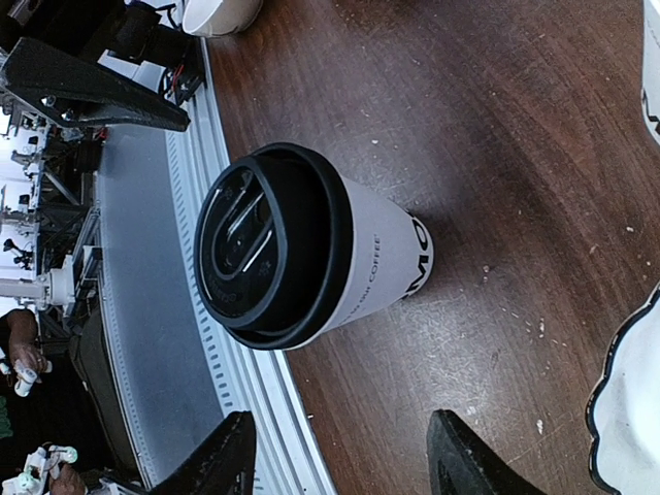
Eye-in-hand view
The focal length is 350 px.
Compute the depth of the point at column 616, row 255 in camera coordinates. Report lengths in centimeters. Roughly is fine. 15 cm
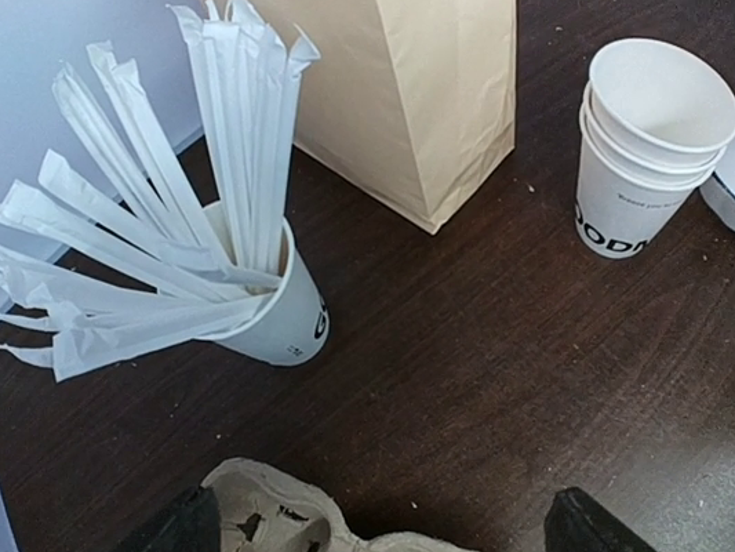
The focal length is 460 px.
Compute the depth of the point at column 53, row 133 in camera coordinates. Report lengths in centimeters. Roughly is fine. 39 cm
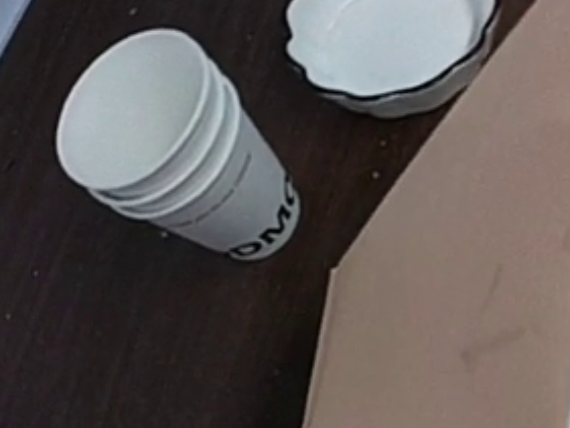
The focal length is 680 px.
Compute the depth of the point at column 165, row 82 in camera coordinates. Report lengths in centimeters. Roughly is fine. 33 cm
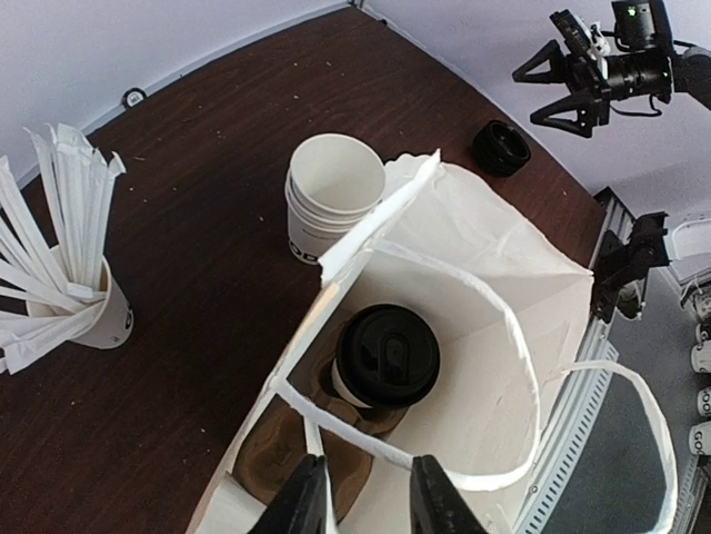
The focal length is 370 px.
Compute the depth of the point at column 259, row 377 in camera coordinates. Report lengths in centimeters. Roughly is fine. 37 cm
